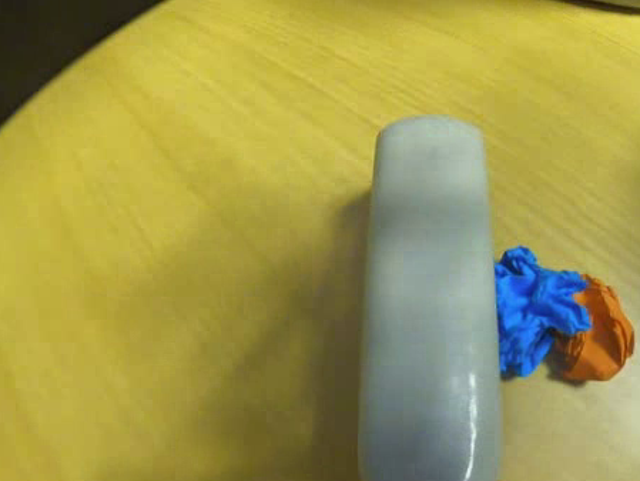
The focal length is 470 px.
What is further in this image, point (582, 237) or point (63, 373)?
point (63, 373)

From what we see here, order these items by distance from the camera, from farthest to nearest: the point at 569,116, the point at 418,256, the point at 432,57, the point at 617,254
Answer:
the point at 432,57, the point at 569,116, the point at 617,254, the point at 418,256

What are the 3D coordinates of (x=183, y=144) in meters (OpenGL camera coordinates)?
(-0.071, 0.056, -0.223)

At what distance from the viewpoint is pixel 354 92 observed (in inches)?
8.23

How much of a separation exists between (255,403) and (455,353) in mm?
86

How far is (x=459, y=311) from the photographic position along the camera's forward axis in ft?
0.35

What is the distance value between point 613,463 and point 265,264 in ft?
0.50

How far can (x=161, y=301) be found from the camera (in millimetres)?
184

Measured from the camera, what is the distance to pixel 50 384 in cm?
18.3

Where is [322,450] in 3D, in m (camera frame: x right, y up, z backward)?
(-0.002, -0.081, -0.142)

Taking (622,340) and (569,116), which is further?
(569,116)

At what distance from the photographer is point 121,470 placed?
15.7 cm

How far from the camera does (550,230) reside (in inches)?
6.07

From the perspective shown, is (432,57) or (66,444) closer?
(66,444)

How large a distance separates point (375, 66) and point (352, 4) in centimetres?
7.5

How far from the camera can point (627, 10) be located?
0.20 metres

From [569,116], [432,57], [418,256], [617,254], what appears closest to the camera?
[418,256]

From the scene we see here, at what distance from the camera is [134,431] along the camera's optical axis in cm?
16.3

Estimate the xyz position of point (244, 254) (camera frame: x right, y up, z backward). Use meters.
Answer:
(-0.030, -0.006, -0.181)

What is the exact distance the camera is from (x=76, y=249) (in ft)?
0.70

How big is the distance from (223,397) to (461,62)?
7.94 inches

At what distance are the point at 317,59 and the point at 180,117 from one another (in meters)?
0.08

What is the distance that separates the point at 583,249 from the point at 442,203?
6.9 cm
